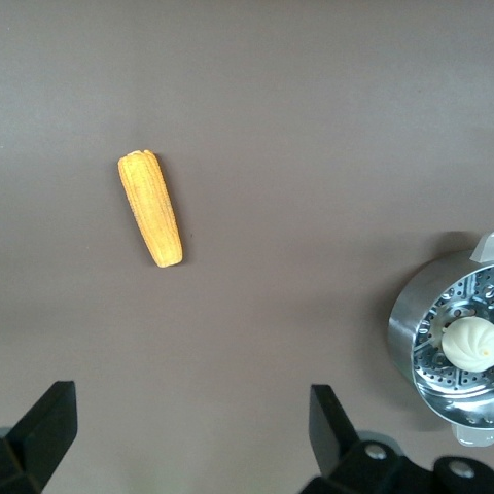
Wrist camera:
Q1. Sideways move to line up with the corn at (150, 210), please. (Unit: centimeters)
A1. 7.7 cm left

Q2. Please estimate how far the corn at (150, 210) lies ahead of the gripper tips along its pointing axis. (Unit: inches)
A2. about 13.9 in

